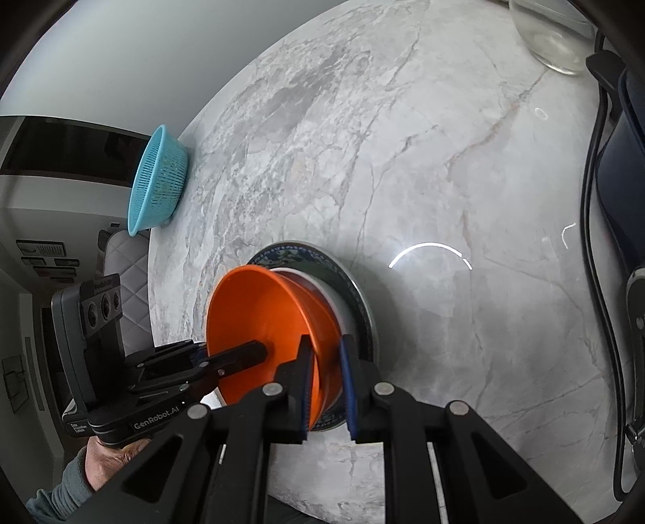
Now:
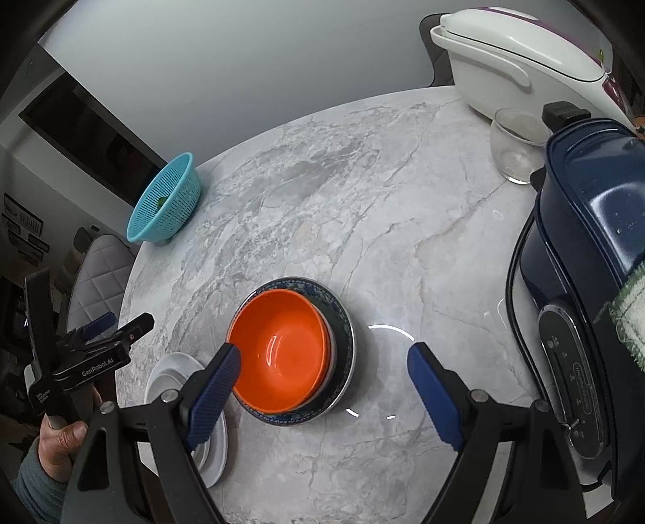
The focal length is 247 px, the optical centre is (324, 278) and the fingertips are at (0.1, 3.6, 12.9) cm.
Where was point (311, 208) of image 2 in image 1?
[300, 140]
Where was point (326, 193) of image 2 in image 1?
[315, 116]
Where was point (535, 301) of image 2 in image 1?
[618, 246]
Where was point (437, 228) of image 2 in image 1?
[471, 136]
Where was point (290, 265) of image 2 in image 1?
[289, 217]
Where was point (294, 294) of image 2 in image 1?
[263, 272]
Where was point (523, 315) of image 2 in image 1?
[602, 261]
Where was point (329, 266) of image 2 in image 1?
[335, 210]
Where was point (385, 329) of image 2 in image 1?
[421, 292]
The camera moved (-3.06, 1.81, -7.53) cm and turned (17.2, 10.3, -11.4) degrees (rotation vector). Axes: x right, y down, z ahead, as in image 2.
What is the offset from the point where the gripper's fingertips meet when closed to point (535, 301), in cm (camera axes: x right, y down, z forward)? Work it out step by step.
Same point in image 1: (618, 246)
Lens distortion: large, but it has little effect on this depth
With the camera's turn undone = (618, 246) rotated by (-17.2, -10.3, 11.4) degrees = (531, 367)
Disparity in y = 367 - 301 = 66 px
Pixels from centre = 367 - 278 = 89 px
Depth = (focal length × move down - pixels from centre × move ahead) / disparity = (247 × 1.81 - 89 × (-7.53)) / 66 = (447.07 - (-670.17)) / 66 = 1117.24 / 66 = 16.9 cm
Right of the camera ≈ 19.9 cm
Down from the camera ≈ 2.2 cm
Offset = (right, down, depth) - fingertips = (19.9, 2.2, 16.9) - (0.1, 3.6, 12.9) = (19.8, -1.4, 4.0) cm
Between the fingers? no
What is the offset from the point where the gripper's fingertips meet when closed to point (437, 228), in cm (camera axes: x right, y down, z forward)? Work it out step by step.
Same point in image 1: (471, 136)
Lens distortion: too large to triangulate
Depth ≈ 25.8 cm
Right of the camera ≈ 13.0 cm
Down from the camera ≈ -5.7 cm
Offset = (right, down, depth) - fingertips = (13.0, -5.7, 25.8) - (0.1, 3.6, 12.9) = (12.9, -9.3, 12.9) cm
Between the fingers? no
